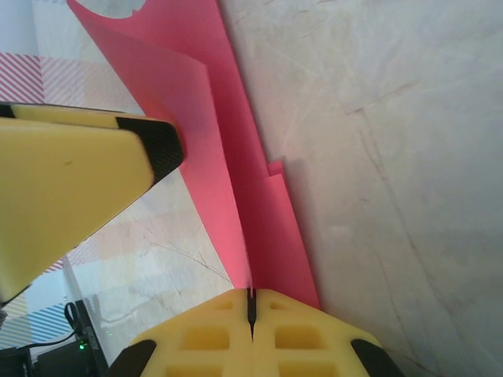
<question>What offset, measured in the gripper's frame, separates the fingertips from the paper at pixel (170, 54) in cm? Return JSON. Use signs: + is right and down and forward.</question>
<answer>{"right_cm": -2.7, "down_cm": -6.8, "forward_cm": 4.3}</answer>
